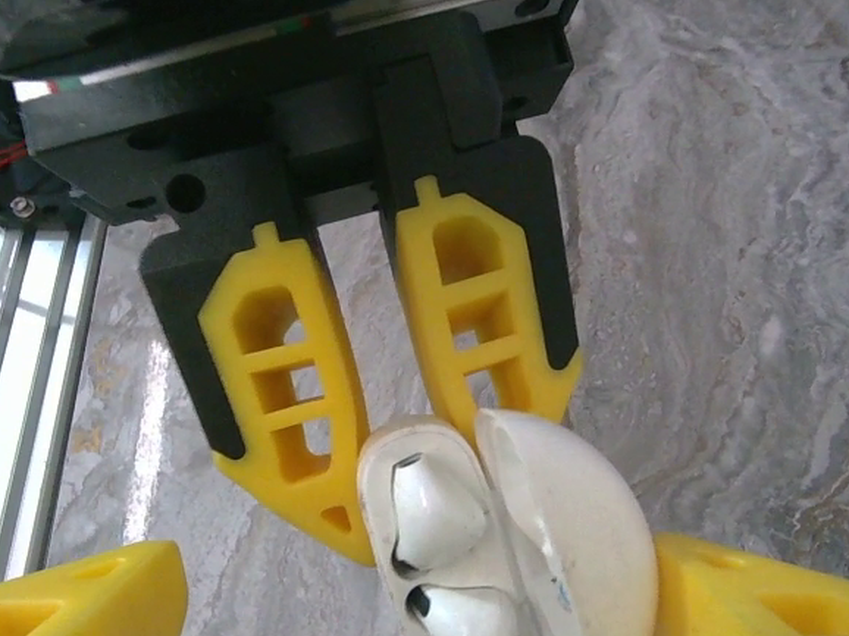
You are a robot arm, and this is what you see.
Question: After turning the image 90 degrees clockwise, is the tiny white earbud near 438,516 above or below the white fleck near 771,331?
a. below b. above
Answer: b. above

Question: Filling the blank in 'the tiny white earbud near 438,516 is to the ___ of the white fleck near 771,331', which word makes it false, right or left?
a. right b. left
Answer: a. right

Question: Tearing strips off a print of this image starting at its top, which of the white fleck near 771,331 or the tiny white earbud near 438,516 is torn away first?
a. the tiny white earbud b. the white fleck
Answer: b. the white fleck

